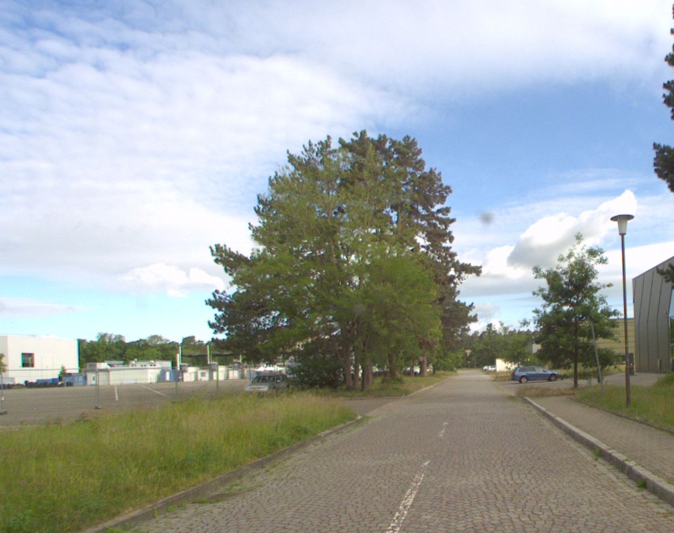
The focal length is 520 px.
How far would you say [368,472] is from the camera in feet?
24.8

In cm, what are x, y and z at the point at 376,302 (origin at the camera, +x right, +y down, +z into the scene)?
(223, 179, 2821)

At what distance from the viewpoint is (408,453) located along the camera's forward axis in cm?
889

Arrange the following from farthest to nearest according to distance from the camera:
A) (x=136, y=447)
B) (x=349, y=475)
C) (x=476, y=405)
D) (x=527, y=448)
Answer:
(x=476, y=405), (x=136, y=447), (x=527, y=448), (x=349, y=475)

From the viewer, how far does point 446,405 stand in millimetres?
20140

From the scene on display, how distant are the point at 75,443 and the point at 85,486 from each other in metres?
4.21

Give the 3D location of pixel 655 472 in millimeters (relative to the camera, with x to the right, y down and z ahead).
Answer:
(4089, 2563, 5718)

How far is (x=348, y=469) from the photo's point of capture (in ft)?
26.0

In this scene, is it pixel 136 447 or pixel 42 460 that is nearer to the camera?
pixel 42 460

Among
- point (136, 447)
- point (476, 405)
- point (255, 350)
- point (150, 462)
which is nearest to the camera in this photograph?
point (150, 462)

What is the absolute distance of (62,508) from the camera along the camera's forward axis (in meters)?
6.18

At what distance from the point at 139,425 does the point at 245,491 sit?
16.4 feet

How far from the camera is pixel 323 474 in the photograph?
7.76 meters

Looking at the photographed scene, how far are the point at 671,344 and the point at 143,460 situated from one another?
145ft

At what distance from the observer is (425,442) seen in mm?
10199

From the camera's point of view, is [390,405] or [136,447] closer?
[136,447]

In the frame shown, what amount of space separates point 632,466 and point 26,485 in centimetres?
778

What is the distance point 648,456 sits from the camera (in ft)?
21.8

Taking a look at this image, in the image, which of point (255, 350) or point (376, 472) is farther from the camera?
point (255, 350)

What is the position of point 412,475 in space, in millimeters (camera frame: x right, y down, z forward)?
(1050, 2904, 7122)

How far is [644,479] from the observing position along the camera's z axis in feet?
18.8

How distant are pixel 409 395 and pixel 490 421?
1670 centimetres

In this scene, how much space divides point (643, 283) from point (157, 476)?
51.0 metres
